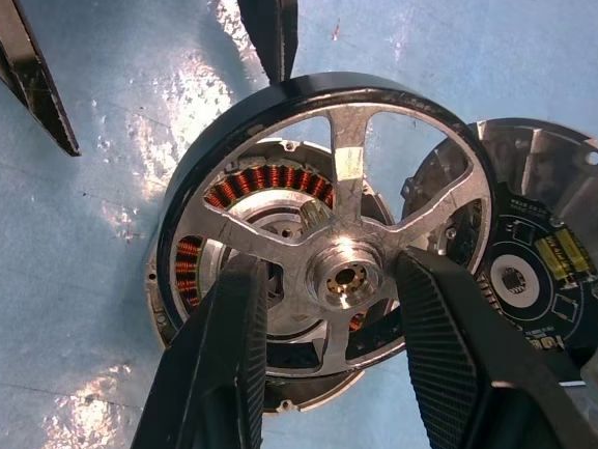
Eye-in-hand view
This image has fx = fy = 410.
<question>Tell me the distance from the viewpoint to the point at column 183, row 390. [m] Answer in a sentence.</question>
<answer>The z-distance from the camera to the point at column 183, row 390 is 0.059 metres.</answer>
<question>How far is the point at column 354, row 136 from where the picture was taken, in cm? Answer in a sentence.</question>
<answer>Measured from the camera, the point at column 354, row 136 is 8.2 centimetres away.</answer>
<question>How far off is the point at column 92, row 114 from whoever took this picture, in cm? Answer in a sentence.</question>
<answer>Looking through the camera, the point at column 92, row 114 is about 15.3 centimetres away.</answer>
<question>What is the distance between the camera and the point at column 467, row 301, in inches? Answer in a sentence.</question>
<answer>The distance between the lens and the point at column 467, row 301 is 2.9 inches.</answer>
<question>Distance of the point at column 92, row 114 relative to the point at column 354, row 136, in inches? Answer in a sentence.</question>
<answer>Measured point to point, the point at column 354, row 136 and the point at column 92, row 114 are 4.6 inches apart.</answer>
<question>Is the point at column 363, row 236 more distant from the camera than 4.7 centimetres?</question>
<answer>Yes.</answer>
